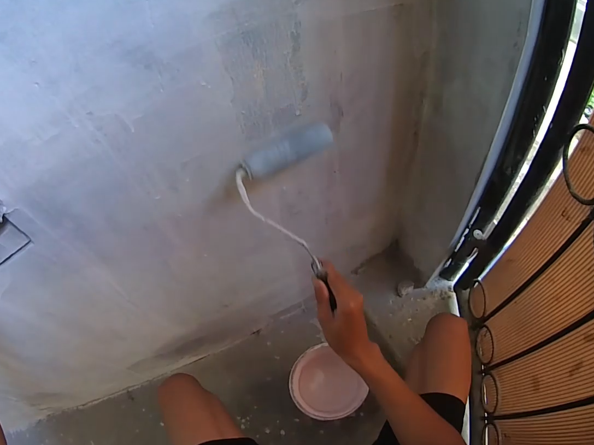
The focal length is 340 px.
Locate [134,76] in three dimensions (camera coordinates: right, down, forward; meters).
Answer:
(-0.143, -0.133, 0.259)

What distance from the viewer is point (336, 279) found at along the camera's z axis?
1.525 feet

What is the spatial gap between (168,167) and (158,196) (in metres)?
0.041

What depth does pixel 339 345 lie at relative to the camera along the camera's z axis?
0.457m

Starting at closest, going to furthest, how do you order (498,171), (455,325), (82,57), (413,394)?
(82,57) < (413,394) < (498,171) < (455,325)

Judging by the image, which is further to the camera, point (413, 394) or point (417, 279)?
point (417, 279)

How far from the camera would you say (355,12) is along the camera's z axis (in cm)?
32.7

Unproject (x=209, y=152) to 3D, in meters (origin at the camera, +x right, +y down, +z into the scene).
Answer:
(-0.099, -0.080, 0.370)

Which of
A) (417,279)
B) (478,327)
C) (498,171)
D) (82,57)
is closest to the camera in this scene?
(82,57)

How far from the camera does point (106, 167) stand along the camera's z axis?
30.8 cm

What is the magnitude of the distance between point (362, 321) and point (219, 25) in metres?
0.410

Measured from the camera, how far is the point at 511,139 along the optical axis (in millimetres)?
460

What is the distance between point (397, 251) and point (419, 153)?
37.4 centimetres

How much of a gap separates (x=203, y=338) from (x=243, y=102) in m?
0.597

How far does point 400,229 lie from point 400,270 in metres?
0.125

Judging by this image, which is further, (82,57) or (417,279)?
(417,279)

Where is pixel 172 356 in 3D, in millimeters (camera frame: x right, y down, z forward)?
(-294, 336, 743)

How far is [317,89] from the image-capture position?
38.5 centimetres

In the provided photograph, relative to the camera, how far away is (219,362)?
2.706 feet

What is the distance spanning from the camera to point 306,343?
0.856 meters

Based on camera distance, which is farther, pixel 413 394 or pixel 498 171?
pixel 498 171

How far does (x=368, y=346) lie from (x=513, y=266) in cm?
34.3

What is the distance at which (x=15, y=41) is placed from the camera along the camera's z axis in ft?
0.546
